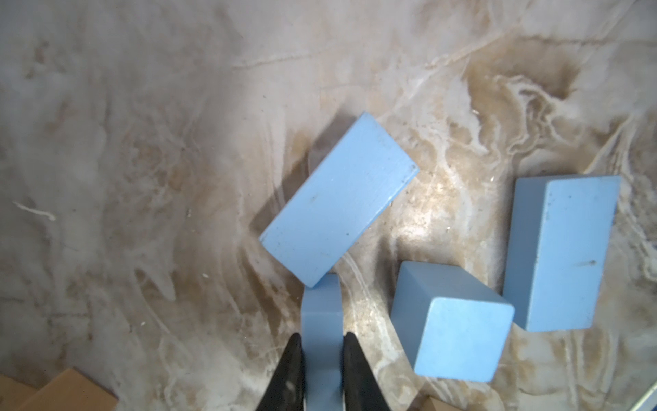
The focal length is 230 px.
### Work out how far the bar at 562,249 is from the camera's viewpoint. Use a full sentence.
In this image, the depth of the bar at 562,249 is roughly 0.090 metres.

### Work out how far the thin light-blue block at 322,312 is from the camera's viewpoint. Use a full sentence.
Along the camera's viewing axis, the thin light-blue block at 322,312 is 0.077 metres out.

### How far away from the viewer does the cube at 459,338 sit? Use a full sentence.
In this image, the depth of the cube at 459,338 is roughly 0.079 metres.

### Estimate how far from the lens point 82,25 is. Use a full sentence.
The camera is separated from point 82,25 by 0.086 metres.

### the camera and point 470,171 less than 0.04 metres apart?
no

